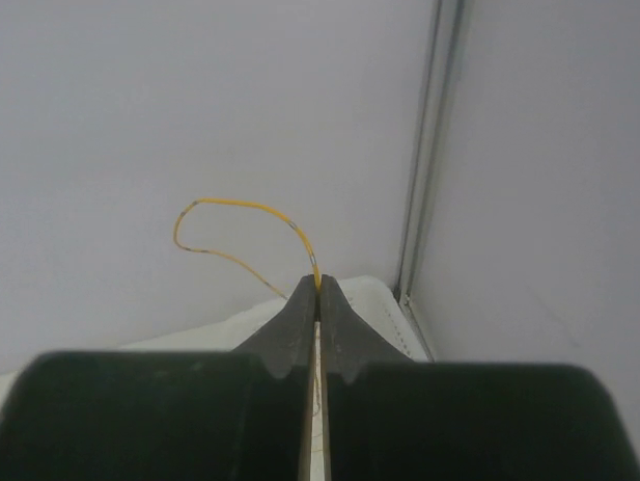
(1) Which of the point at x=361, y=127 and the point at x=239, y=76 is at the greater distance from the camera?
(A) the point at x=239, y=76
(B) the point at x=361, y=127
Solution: (B) the point at x=361, y=127
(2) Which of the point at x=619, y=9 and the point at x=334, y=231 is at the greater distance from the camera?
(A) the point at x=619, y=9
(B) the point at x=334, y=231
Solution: (B) the point at x=334, y=231
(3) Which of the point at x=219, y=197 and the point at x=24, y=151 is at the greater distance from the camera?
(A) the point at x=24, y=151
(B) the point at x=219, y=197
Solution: (B) the point at x=219, y=197
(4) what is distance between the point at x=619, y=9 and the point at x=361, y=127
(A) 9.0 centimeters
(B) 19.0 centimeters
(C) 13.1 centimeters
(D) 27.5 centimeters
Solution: (D) 27.5 centimeters
